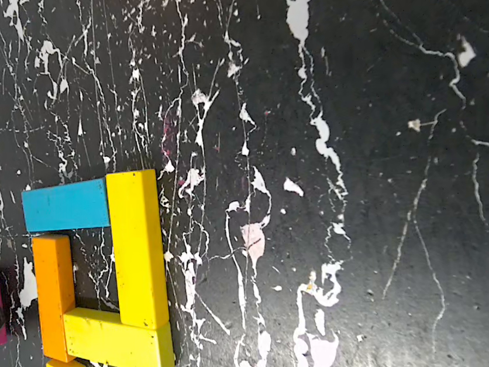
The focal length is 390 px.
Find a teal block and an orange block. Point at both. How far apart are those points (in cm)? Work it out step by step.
Teal block: at (66, 207), depth ≈ 27.2 cm
Orange block: at (50, 246), depth ≈ 28.6 cm
Difference in the image plane ≈ 3.1 cm
Depth difference = 28.6 - 27.2 = 1.4 cm
Total distance = √(difference in the image plane² + depth difference²) = √(3.1² + 1.4²) = 3.4 cm
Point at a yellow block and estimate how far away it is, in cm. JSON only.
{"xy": [104, 341], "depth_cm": 26.3}
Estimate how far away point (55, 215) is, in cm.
27.9
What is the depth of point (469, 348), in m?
0.163
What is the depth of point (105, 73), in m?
0.260
